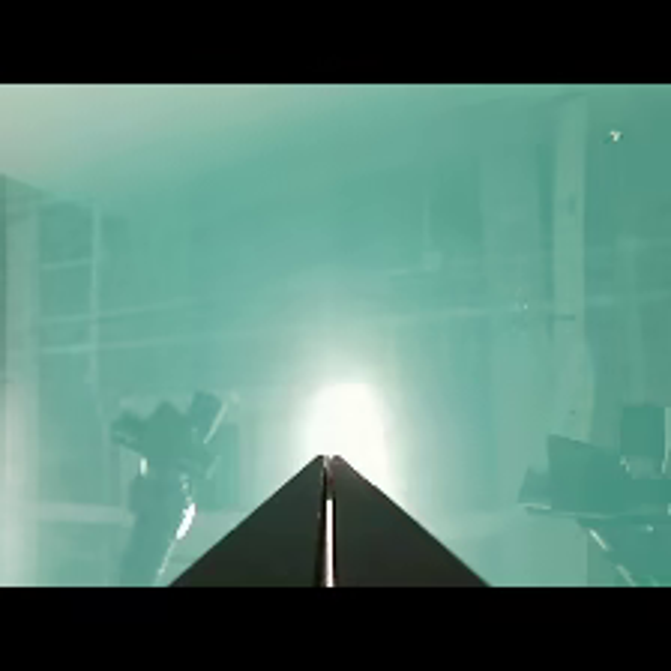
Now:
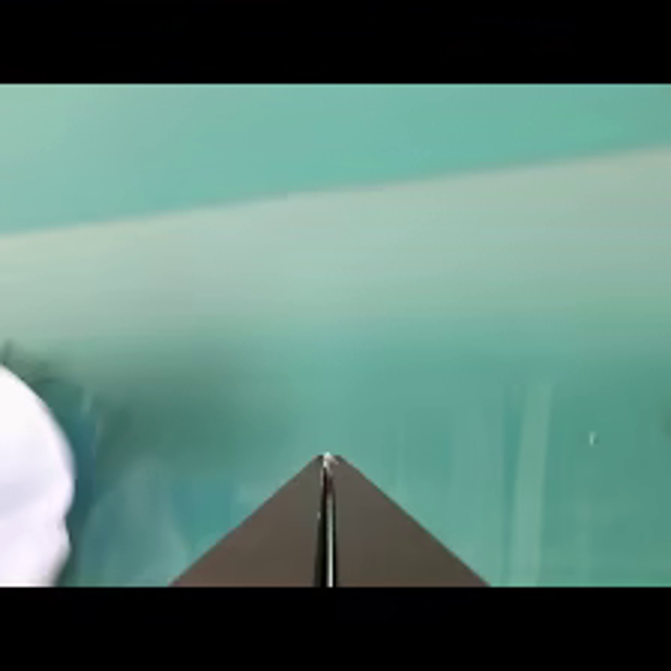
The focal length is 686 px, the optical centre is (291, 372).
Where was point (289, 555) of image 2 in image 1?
on the gripper
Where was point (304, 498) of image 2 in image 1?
on the gripper
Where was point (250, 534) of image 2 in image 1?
on the gripper
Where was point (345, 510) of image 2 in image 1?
on the gripper
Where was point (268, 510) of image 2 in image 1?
on the gripper
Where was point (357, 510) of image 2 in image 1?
on the gripper
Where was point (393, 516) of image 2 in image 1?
on the gripper
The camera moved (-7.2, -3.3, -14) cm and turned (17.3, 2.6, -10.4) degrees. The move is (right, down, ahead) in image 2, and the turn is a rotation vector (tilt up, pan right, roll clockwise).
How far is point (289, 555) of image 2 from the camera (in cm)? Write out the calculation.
In image 1: it moves with the camera, so can't triangulate
Depth by eye ≈ 11.4 cm
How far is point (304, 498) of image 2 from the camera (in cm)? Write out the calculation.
In image 1: it moves with the camera, so can't triangulate
Depth by eye ≈ 13.9 cm
